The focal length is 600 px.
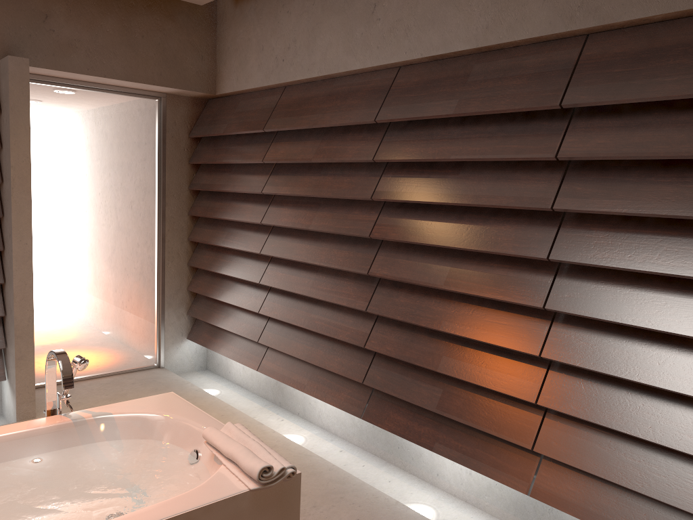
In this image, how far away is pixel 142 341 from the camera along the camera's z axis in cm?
438

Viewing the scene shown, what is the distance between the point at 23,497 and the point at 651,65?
2432 mm

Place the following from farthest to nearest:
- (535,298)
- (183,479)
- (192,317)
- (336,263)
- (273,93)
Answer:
1. (192,317)
2. (273,93)
3. (336,263)
4. (535,298)
5. (183,479)

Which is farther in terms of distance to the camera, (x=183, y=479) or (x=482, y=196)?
(x=482, y=196)

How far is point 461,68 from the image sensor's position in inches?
106

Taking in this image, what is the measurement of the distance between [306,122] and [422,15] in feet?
2.94

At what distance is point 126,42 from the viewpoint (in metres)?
3.79

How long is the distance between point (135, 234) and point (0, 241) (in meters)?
0.98

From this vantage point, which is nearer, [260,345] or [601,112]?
[601,112]

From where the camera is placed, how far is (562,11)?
2267mm

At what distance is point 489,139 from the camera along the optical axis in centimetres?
249

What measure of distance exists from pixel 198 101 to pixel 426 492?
123 inches

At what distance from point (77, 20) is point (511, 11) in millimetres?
2585

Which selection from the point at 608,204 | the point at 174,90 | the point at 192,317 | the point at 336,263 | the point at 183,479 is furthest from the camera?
the point at 192,317

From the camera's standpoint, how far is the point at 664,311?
2.00m

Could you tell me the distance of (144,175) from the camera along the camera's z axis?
4249mm

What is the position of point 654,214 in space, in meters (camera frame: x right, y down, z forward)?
(1.01, -0.15, 1.97)

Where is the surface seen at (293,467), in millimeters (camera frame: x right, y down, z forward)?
(-160, 626, 1812)

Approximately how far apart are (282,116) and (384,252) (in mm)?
1148

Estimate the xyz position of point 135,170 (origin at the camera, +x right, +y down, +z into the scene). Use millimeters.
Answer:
(-1475, -628, 4200)

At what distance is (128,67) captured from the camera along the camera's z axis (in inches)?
150

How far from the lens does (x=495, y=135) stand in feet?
8.16

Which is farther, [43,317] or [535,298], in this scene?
[43,317]
